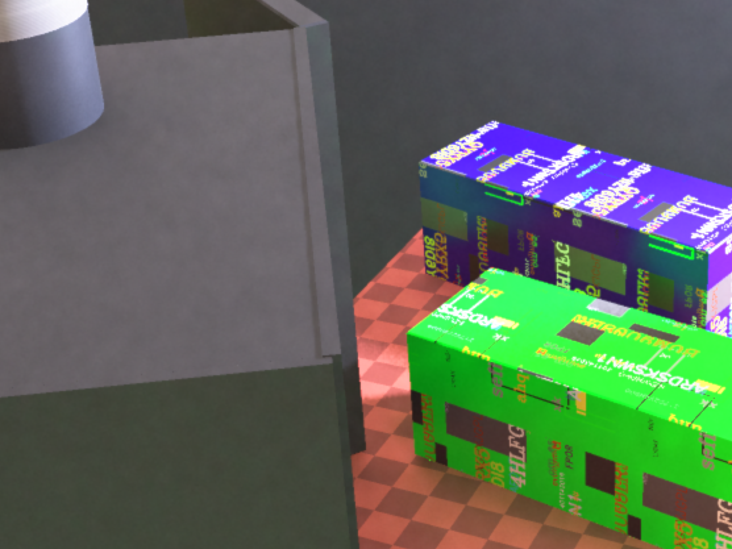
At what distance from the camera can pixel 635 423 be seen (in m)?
0.649

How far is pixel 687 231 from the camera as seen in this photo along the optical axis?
77.4 cm

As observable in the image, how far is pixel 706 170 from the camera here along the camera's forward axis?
3.927ft

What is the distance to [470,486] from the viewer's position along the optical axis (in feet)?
2.372

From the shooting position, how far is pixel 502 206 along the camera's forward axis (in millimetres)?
839

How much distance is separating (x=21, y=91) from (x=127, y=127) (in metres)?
0.040

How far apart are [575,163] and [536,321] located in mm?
168

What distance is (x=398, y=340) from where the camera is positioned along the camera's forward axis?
33.20 inches

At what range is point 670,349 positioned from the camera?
68.3 cm

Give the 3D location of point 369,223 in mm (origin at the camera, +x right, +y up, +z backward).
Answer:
(3, 43, -1258)

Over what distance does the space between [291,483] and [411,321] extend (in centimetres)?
43.9

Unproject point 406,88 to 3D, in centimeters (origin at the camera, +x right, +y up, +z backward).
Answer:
(3.2, 14.7, -119.4)

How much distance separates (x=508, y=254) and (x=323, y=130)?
0.718 ft

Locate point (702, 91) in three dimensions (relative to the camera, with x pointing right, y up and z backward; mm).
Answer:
(262, 142, -1165)

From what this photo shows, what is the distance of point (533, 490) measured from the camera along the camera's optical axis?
2.318 feet

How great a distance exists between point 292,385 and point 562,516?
12.64 inches

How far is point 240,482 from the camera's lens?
1.385 feet
